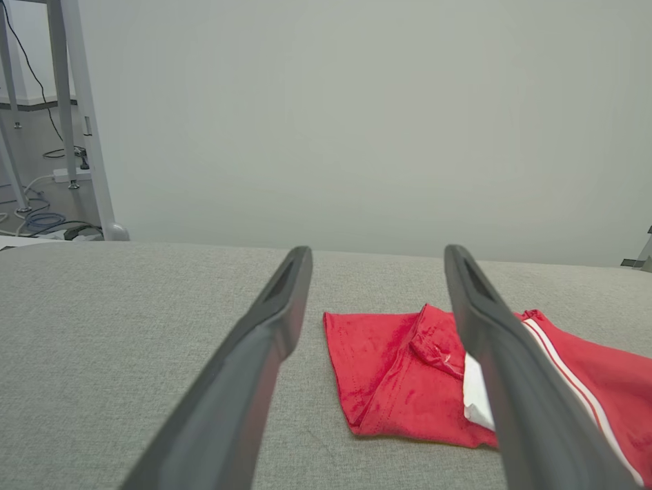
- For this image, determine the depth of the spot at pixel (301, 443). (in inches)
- 9.3in.
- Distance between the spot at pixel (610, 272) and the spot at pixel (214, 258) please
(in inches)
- 25.4in.
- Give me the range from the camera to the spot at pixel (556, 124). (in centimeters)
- 58.0cm.
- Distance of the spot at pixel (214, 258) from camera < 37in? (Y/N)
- Y.
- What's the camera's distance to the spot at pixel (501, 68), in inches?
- 21.2in.
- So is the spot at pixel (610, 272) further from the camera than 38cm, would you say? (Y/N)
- Y.
